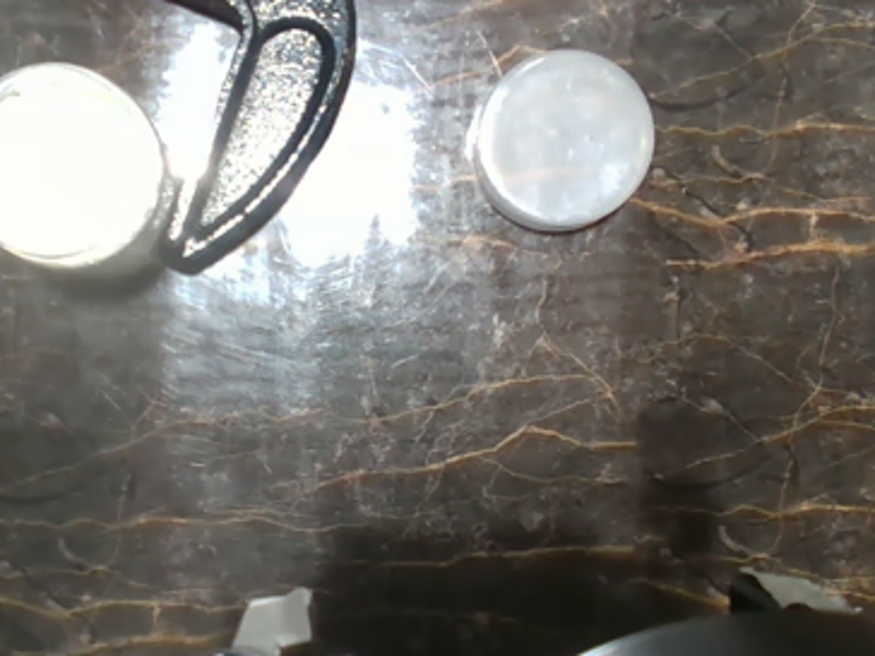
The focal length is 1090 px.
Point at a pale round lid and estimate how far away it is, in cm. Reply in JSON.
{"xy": [563, 121], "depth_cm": 40.1}
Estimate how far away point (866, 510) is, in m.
0.418
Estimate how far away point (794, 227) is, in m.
0.417
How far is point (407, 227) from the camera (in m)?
0.417
